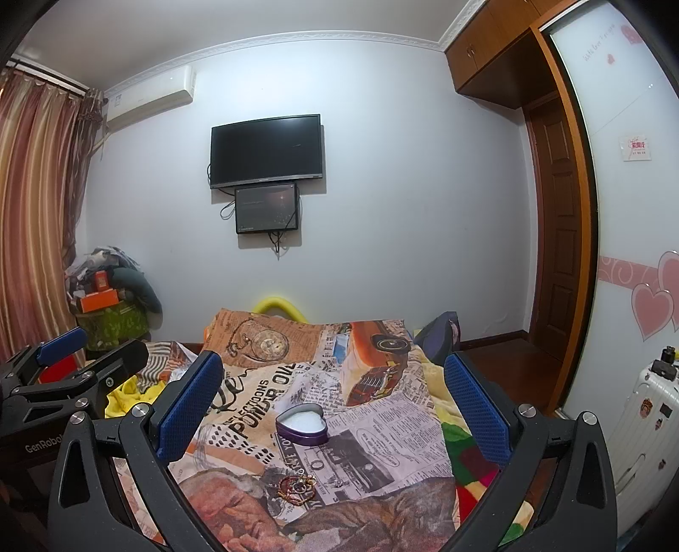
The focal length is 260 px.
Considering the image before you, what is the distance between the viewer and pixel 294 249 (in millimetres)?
1650

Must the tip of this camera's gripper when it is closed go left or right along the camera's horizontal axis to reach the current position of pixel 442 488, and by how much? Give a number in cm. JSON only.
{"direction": "right", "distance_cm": 16.1}

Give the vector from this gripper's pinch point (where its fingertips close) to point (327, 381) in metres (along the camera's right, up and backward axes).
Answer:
(-0.010, -0.211, -0.483)

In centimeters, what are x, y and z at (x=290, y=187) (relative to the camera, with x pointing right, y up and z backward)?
(-24.3, 56.0, -150.6)

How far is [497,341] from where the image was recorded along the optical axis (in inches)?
73.44

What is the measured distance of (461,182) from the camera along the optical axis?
5.298 feet

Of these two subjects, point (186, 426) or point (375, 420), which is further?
point (375, 420)

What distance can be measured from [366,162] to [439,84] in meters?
0.958

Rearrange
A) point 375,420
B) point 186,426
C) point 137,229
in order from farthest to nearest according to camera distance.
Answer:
point 137,229
point 375,420
point 186,426

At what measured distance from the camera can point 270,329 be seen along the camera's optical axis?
2.962 feet

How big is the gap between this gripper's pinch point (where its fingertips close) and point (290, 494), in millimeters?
320

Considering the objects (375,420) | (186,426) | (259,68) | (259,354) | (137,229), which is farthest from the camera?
(137,229)

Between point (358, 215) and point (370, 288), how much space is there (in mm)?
481

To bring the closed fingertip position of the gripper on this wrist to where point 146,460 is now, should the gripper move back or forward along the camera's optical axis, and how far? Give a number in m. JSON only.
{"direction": "back", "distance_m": 0.085}

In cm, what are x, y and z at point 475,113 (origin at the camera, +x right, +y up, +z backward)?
(113.6, 131.5, -151.5)

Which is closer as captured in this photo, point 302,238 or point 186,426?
point 186,426

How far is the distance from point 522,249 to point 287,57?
7.804 ft

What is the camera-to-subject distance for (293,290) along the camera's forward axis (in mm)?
1697

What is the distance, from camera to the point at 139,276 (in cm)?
146.1

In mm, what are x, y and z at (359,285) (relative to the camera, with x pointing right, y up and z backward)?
(186, -29, -1710)

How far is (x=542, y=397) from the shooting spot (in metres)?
1.094

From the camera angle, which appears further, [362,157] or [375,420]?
[362,157]

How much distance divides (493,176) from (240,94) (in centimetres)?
195.7

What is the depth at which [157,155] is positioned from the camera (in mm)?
1466

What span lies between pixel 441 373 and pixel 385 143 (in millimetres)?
1462

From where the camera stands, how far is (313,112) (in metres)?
1.491

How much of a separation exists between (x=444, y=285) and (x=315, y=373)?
1416 mm
